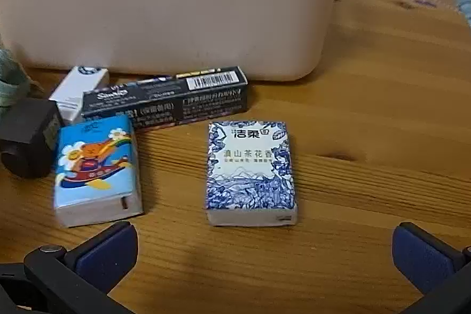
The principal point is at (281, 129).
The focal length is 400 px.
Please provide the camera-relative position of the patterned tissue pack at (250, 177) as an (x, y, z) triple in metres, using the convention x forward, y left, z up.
(0.213, 0.012, -0.024)
